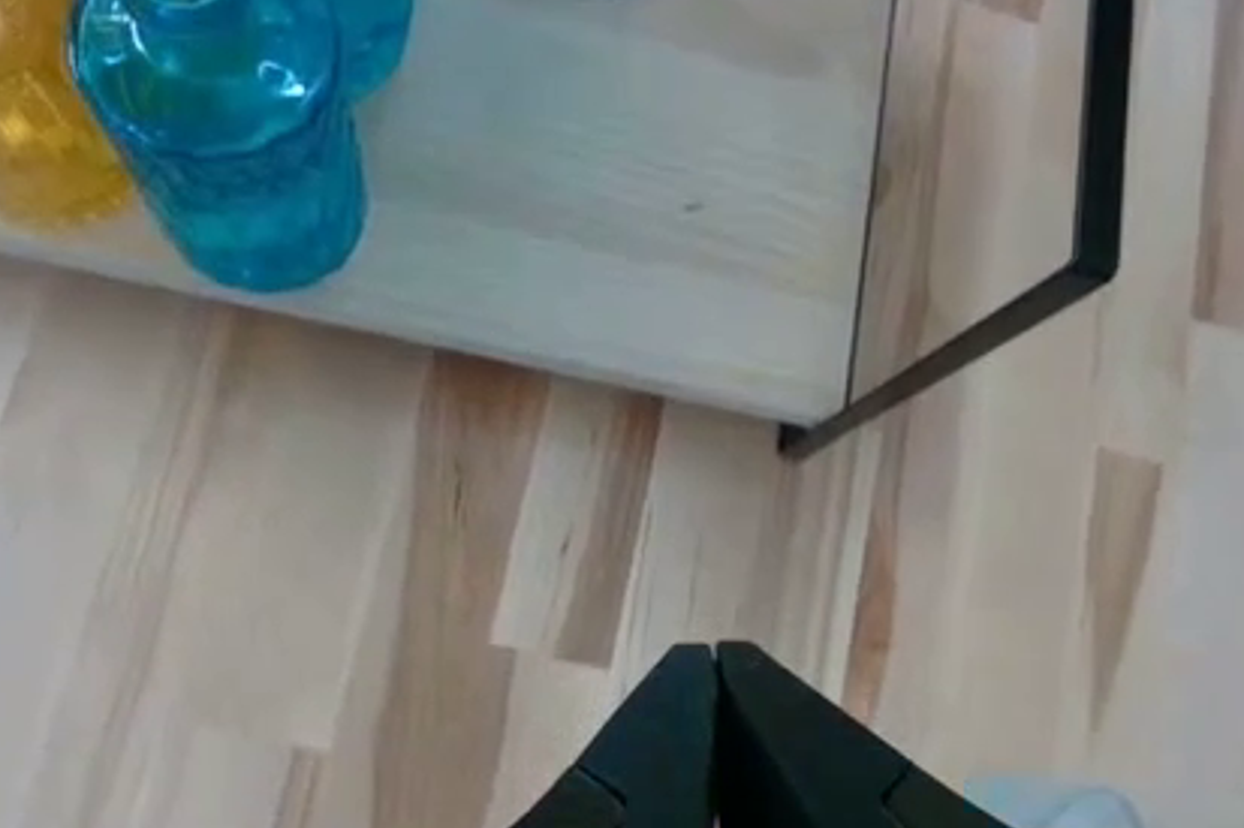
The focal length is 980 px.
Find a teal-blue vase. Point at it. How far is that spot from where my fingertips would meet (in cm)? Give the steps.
Where the fingertips would meet: at (723, 691), depth: about 11.0 cm
Teal-blue vase: at (209, 61), depth: about 21.9 cm
Ahead = object depth - fingertip depth = 21.9 - 11.0 = 10.9 cm
Right of the fingertips: about -10.6 cm
Down from the fingertips: about -12.3 cm
Distance = sqrt(ahead^2 + right^2 + down^2) = sqrt(10.9^2 + (-10.6)^2 + (-12.3)^2) = 19.6 cm
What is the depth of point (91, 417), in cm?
33.5
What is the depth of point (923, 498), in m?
0.387
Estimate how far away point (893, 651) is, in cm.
37.4
